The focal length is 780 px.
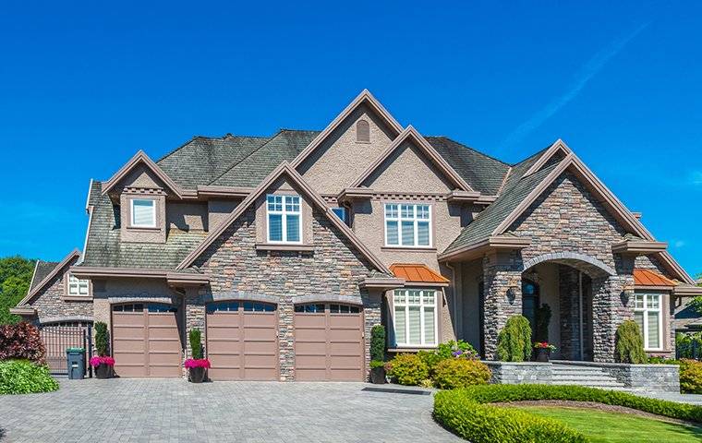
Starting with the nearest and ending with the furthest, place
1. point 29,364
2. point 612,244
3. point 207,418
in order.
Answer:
point 207,418, point 29,364, point 612,244

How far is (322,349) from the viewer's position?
26.1 m

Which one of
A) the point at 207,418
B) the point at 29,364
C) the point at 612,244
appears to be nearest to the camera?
the point at 207,418

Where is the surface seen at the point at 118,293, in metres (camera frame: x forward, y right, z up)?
(26.72, -7.95, -2.48)

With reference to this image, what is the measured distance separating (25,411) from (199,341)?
7.74m

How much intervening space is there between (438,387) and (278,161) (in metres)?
11.3

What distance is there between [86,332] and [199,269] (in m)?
5.62

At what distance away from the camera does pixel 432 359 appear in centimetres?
2522

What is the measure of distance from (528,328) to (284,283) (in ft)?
26.4

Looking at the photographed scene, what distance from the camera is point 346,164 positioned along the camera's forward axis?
3017cm

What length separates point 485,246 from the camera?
25.4 meters

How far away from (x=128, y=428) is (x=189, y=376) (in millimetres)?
9433

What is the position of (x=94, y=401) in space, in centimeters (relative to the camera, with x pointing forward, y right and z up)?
(1931, -634, -444)

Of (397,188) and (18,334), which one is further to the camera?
(397,188)

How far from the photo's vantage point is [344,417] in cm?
1731

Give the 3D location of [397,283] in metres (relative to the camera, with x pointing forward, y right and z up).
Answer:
(25.58, 1.53, -2.04)

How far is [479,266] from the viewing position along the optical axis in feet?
95.3

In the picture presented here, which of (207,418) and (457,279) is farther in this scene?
(457,279)

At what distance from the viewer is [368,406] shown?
1930 centimetres

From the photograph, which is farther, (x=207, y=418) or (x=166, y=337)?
(x=166, y=337)

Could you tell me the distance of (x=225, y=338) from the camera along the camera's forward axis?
83.7 feet

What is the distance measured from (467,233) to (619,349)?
6591 mm

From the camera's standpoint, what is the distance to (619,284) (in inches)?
1033
